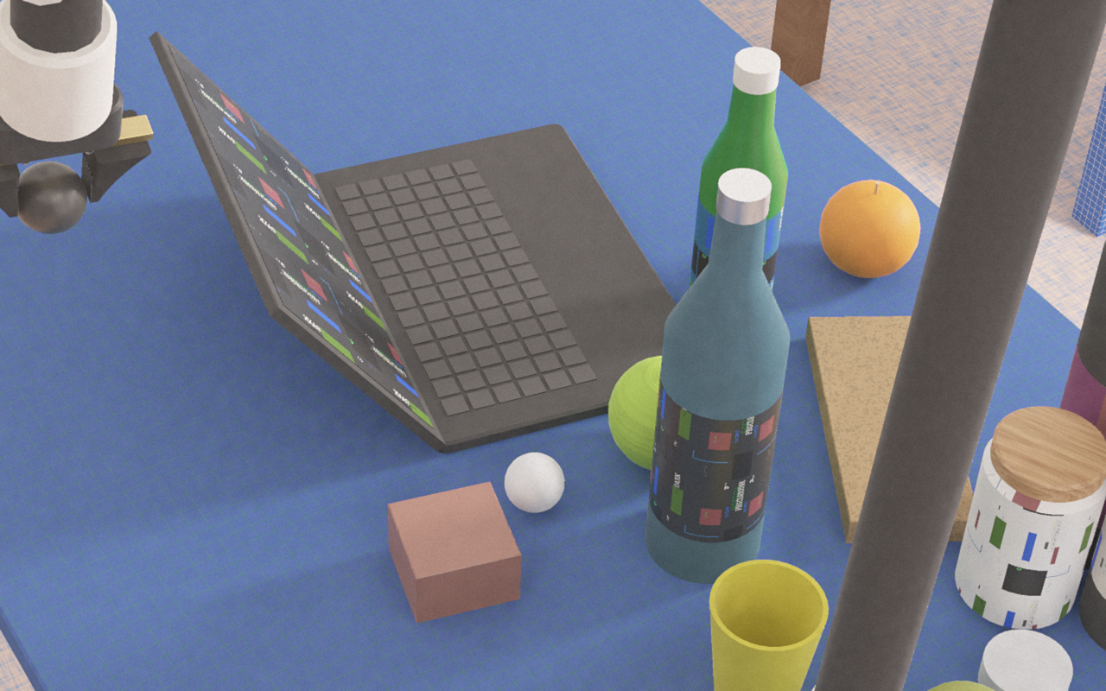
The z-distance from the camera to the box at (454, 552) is 1.37 metres.
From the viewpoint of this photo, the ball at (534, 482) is 1.43 metres away.
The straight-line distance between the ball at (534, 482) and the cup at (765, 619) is 0.19 metres.
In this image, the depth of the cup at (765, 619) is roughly 1.34 metres.
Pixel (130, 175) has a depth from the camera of 1.70 metres.
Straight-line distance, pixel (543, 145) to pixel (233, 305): 0.29 metres.
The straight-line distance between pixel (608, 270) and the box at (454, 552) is 0.33 metres.
